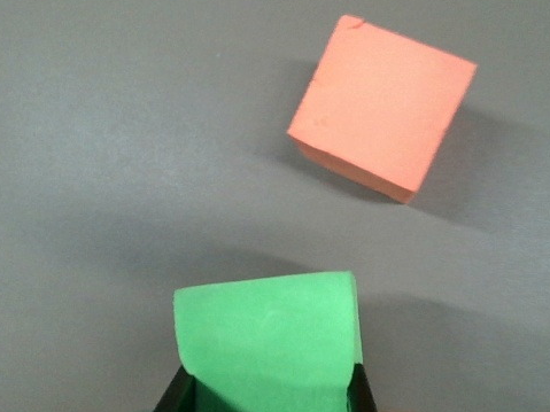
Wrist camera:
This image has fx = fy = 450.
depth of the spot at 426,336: 23.0 cm
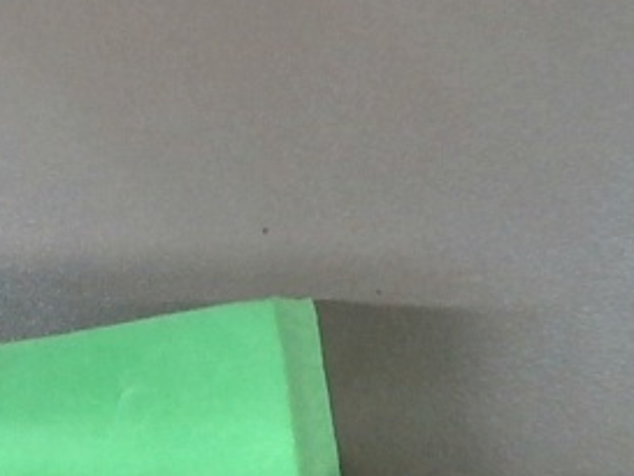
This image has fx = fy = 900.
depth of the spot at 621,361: 19.6 cm
